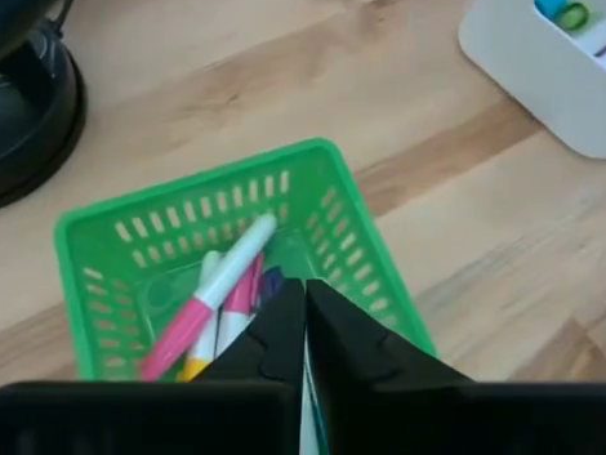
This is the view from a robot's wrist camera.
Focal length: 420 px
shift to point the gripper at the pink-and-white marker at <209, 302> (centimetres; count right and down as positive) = (-4, 4)
